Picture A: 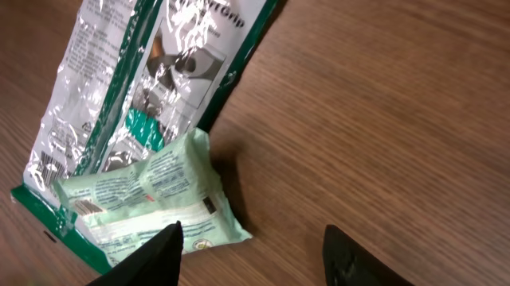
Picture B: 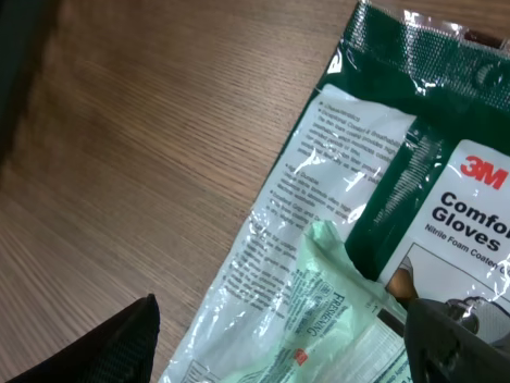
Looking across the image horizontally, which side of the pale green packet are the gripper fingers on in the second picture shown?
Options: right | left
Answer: left
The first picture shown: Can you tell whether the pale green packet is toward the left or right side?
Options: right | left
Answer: left
